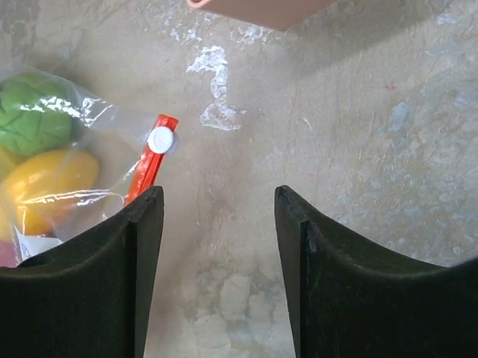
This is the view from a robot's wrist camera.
1. Judging by the image, how wide do you think the yellow fruit at 40,193 is? Use centimeters.
5.8
2. What does the yellow fruit at 40,193 measure lengthwise? Use centimeters.
10.3
